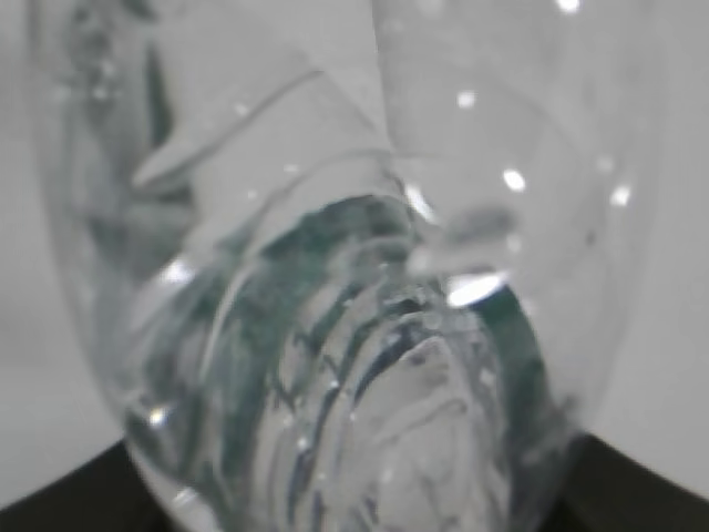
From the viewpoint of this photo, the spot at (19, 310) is 0.224 m away.
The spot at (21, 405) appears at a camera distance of 0.214 m.
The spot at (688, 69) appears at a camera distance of 0.389 m.
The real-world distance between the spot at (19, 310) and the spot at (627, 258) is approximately 0.355 m.
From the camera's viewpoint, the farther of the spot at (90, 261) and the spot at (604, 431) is the spot at (604, 431).
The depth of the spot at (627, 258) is 0.373 m.
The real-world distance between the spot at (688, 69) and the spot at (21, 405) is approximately 0.447 m.
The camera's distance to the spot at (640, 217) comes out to 0.375 m.
